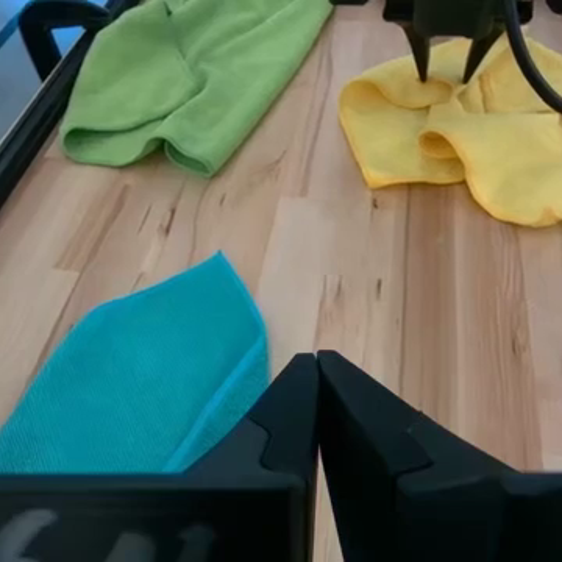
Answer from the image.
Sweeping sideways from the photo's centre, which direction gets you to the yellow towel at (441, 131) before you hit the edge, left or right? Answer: right
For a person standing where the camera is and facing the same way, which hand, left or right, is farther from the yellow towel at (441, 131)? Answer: left
